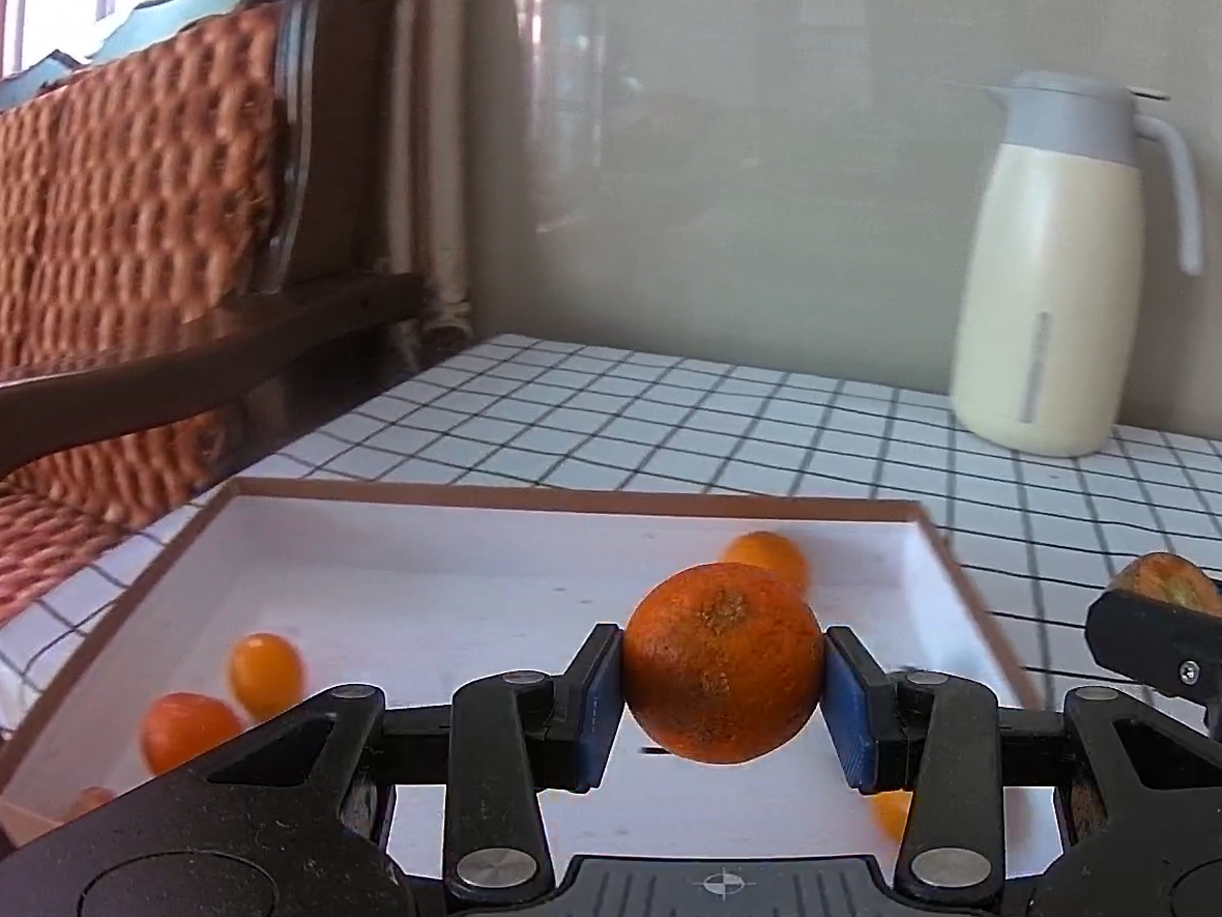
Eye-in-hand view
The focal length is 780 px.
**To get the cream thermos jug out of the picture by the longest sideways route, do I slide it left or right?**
left

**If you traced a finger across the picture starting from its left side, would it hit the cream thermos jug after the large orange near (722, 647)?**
yes

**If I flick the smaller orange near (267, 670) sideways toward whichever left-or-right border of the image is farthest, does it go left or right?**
right

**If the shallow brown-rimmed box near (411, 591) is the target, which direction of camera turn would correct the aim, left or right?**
left

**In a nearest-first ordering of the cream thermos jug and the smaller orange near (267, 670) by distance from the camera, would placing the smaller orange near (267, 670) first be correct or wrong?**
correct

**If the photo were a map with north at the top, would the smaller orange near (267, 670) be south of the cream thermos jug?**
yes

